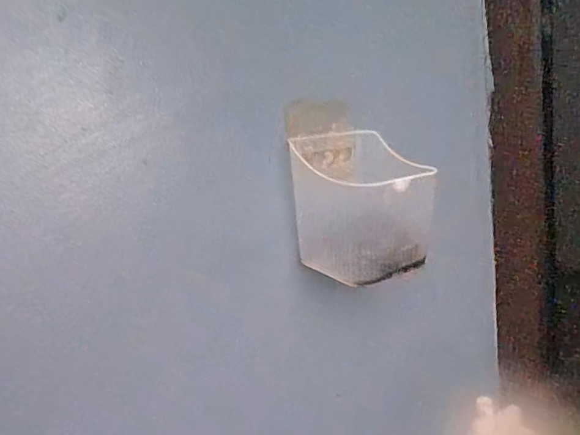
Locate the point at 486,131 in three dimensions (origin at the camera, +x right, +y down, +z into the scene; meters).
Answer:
(0.229, -0.101, 0.554)

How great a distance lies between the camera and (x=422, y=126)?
0.53 m

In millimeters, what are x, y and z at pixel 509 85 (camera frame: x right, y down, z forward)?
(251, -151, 540)

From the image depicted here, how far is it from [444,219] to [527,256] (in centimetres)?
11.6

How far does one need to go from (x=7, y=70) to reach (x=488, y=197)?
1.700 feet

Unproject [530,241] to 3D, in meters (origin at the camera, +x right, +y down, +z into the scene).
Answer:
(0.291, 0.029, 0.574)

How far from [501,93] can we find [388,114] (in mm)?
145

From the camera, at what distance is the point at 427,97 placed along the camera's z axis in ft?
1.72

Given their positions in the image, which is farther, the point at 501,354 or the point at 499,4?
the point at 501,354

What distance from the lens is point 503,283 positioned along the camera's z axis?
1.975 ft

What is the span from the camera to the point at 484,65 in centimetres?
53.4

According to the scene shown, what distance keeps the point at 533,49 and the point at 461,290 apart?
0.941 feet

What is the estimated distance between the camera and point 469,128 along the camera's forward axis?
0.55 metres

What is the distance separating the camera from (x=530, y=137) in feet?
1.80

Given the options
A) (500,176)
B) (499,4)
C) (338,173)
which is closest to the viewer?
(338,173)

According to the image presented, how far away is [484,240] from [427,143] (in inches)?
5.60

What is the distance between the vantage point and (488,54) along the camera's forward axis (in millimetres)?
531

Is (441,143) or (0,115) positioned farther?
(441,143)

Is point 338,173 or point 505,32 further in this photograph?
point 505,32

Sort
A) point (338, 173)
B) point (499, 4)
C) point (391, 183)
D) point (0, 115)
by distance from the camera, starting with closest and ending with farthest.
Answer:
point (0, 115) < point (391, 183) < point (338, 173) < point (499, 4)

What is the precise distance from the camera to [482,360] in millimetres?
604

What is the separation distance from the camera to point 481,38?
524 millimetres

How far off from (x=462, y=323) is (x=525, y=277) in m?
0.10
